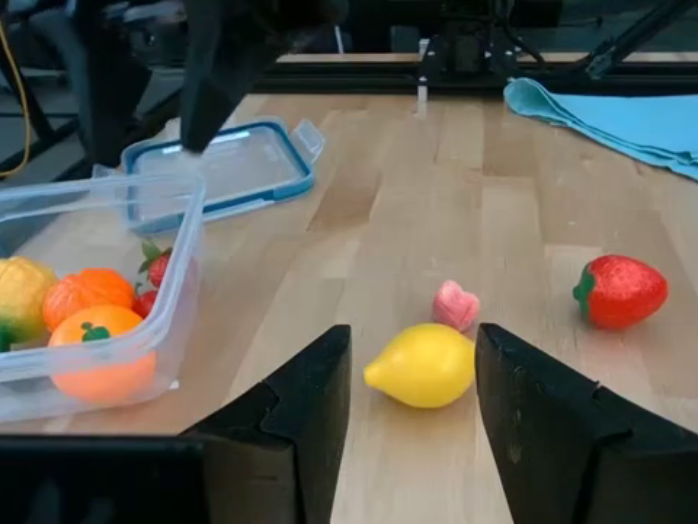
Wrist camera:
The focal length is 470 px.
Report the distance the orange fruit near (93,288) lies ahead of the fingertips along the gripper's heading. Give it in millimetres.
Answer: About 165mm
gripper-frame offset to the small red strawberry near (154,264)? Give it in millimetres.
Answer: Left by 159mm, down by 51mm, forward by 202mm
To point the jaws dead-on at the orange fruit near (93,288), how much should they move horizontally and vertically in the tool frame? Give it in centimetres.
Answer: Left by 18.1cm, down by 5.4cm
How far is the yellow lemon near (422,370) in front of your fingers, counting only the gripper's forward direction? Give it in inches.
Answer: About 4.2in
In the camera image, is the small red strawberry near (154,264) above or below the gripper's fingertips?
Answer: Above
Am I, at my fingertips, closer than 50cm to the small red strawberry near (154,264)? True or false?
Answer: True
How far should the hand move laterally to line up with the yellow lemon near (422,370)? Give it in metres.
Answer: Right by 0.014m
